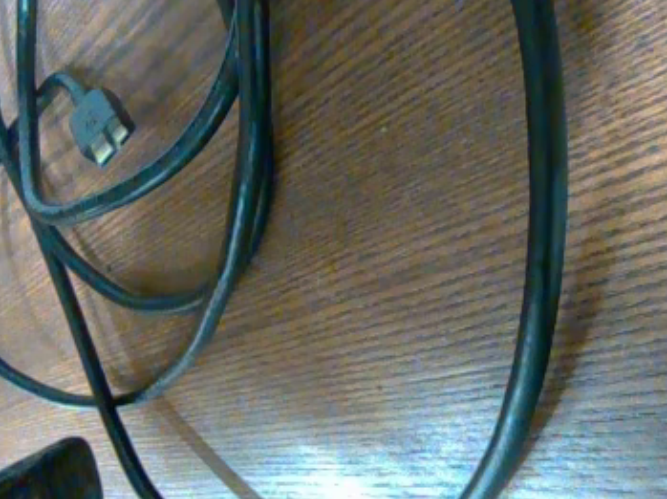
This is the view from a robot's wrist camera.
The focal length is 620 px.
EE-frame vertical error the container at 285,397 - not visible
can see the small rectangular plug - Y
